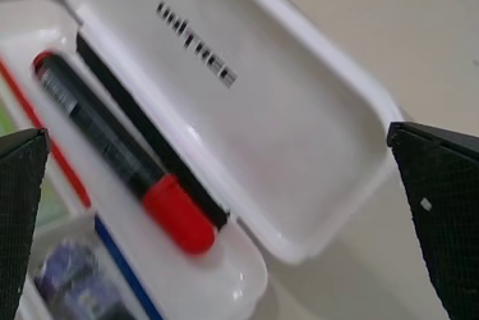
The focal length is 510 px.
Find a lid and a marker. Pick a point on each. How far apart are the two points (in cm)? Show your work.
Lid: pixel (256, 146), depth ≈ 23.5 cm
Marker: pixel (148, 181), depth ≈ 23.7 cm
Difference across the image ≈ 5.2 cm
Depth difference = 23.7 - 23.5 = 0.2 cm
Straight-line distance = sqrt(difference across the image^2 + depth difference^2) = sqrt(5.2^2 + 0.2^2) = 5.2 cm
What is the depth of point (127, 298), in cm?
20.1
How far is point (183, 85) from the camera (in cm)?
26.4
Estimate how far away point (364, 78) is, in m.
0.182
